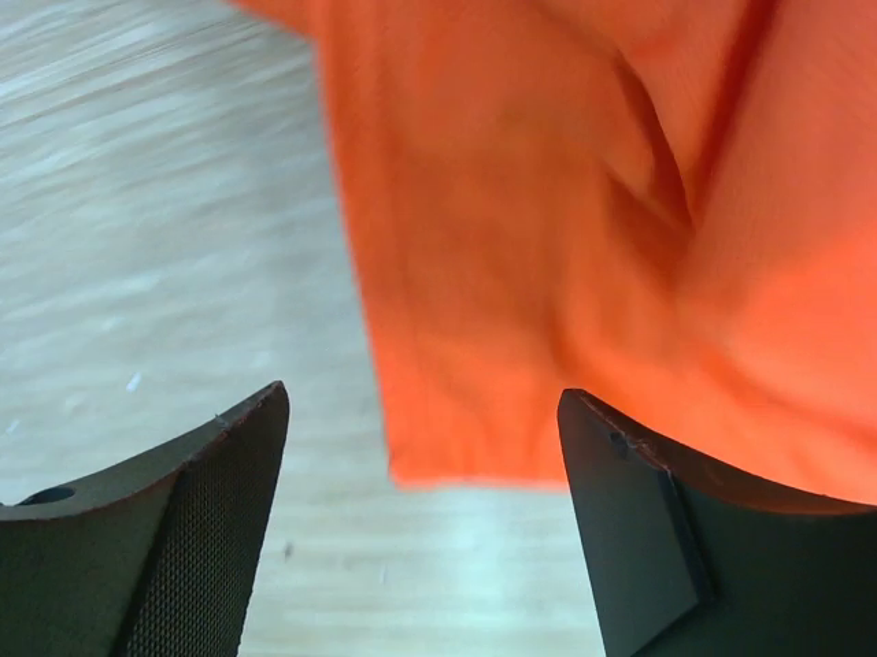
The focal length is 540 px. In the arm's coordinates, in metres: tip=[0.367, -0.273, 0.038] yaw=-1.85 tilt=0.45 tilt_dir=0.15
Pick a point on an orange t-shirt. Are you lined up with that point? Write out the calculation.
Orange t-shirt: at (548, 205)
Spot straight below the gripper: (444, 353)
Gap right in the image: about 0.029 m
Gap up in the image: about 0.049 m
Image right, in the arm's axes = (cos(yaw), sin(yaw)) = (cos(-1.85), sin(-1.85)) = (-0.276, -0.961)
Image up, in the arm's axes = (-sin(yaw), cos(yaw)) = (0.961, -0.276)
Move = gap right * image right + gap up * image up = 0.029 * (-0.276, -0.961) + 0.049 * (0.961, -0.276) = (0.039, -0.041) m
Goal = tip + move = (0.367, -0.273) + (0.039, -0.041) = (0.406, -0.314) m
Distance to move = sqrt(0.039^2 + (-0.041)^2) = 0.057 m
Lined up (within 0.02 m)? 0.057 >= 0.02, so no
